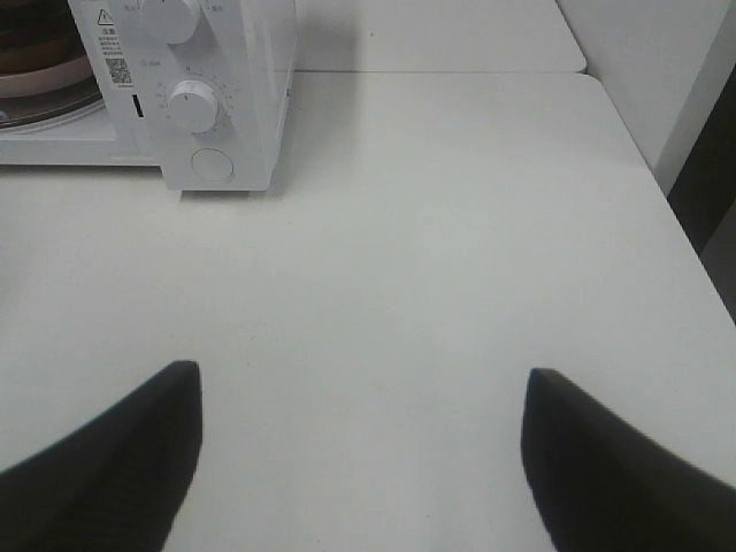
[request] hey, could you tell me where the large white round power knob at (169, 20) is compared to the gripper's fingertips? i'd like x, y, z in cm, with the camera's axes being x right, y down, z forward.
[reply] [-13.5, -19.0, 27.1]
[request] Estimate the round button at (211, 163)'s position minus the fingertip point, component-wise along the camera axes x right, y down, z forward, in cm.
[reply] [-13.6, -11.0, 37.5]
